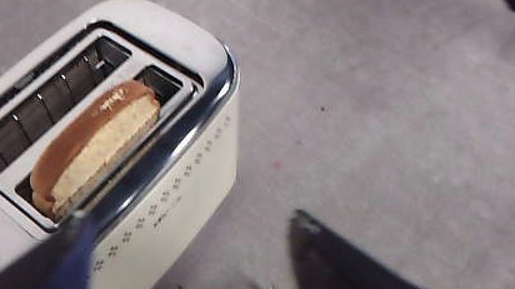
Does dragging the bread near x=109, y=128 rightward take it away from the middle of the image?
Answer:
no
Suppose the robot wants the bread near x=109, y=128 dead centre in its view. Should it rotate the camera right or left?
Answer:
left
